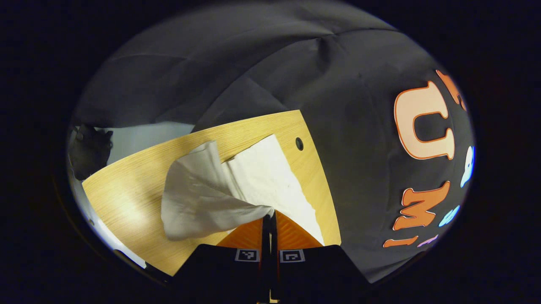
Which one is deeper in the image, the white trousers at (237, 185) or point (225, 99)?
point (225, 99)
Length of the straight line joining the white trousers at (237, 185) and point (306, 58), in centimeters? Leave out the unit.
54.0
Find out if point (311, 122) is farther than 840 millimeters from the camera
nope
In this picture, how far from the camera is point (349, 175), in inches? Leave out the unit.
22.0
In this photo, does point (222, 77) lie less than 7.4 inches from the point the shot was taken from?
nope
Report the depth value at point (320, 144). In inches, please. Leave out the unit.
24.0
